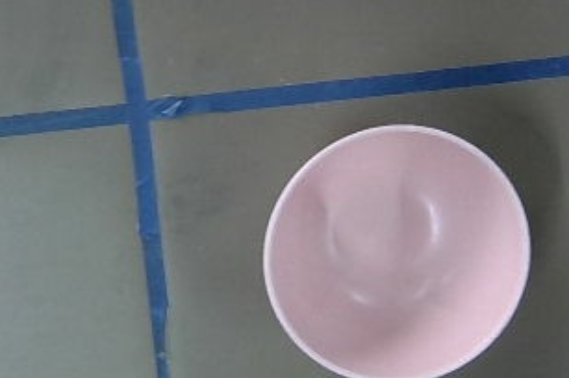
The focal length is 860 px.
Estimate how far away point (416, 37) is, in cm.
41.9
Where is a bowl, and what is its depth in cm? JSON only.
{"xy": [395, 260], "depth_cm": 43.0}
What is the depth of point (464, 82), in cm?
42.4
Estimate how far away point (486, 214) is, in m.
0.40
